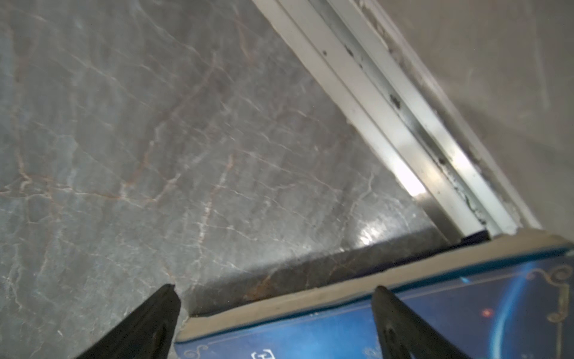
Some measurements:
Where do I need to move, side to side and up and down, to be pointing at the book?
=> Right 10.1 cm, then up 0.1 cm
